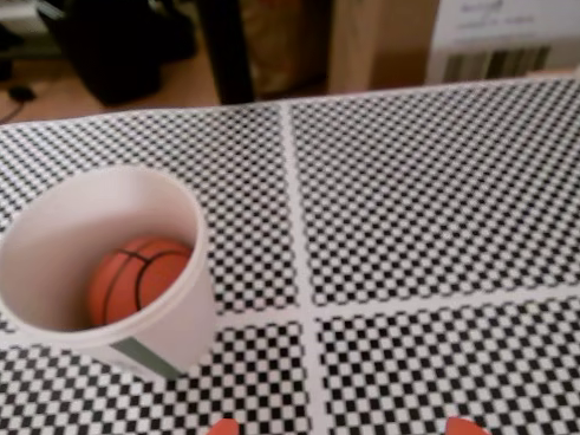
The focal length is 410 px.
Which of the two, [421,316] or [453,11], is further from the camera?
[453,11]

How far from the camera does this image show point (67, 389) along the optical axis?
0.237m

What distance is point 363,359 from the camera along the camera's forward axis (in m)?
0.241

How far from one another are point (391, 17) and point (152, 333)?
18.91 inches

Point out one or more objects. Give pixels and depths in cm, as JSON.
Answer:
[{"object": "cardboard box", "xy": [525, 11], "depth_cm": 51.9}, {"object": "basketball", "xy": [137, 283], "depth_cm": 19.6}, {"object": "cup", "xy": [164, 337], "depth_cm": 17.9}, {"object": "dark post", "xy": [220, 23], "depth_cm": 32.8}]

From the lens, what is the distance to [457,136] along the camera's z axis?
1.132 ft

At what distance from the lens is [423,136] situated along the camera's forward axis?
34.6 centimetres

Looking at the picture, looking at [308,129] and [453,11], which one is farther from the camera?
[453,11]

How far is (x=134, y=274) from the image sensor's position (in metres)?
0.199

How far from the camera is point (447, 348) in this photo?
0.244m

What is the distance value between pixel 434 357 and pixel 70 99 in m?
1.329

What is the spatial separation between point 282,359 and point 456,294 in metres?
0.119

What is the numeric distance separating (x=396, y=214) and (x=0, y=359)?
0.278 metres

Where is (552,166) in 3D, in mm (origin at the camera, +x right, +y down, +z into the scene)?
(204, -40, 324)

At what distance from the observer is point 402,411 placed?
0.734ft

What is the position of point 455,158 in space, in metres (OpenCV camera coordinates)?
(0.132, -0.046, 0.331)

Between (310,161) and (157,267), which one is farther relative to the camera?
(310,161)

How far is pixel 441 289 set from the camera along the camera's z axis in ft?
0.873
